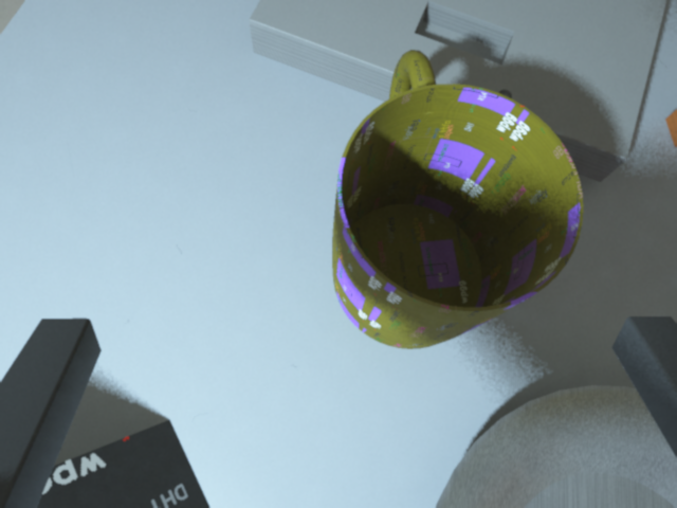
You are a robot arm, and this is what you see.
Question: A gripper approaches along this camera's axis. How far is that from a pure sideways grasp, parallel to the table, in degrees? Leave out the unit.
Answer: 72

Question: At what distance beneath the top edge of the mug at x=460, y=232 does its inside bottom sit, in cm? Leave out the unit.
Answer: 10.2

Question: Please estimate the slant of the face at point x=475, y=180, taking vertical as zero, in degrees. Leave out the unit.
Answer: 1

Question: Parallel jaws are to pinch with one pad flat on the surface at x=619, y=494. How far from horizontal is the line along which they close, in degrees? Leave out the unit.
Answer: 90

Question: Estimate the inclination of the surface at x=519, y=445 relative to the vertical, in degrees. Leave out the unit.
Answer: 61

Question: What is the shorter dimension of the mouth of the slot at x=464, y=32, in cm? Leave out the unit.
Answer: 2.5

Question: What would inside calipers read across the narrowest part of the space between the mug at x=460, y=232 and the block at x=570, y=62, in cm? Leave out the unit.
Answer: 2.6

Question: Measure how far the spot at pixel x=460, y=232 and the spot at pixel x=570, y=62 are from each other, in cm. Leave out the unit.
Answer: 11.5

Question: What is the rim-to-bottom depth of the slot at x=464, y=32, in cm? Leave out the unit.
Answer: 1.6

